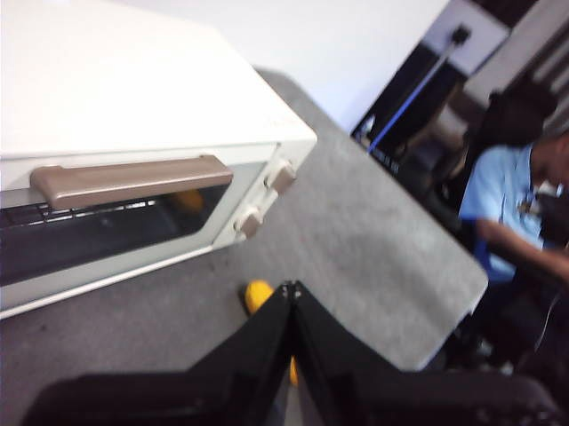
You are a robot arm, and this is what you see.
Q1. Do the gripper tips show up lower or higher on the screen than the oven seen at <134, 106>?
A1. lower

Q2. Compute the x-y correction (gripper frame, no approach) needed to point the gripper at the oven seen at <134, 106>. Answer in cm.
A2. left by 11.3 cm, up by 4.1 cm

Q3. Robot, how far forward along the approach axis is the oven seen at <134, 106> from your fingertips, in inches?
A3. 7.6 in

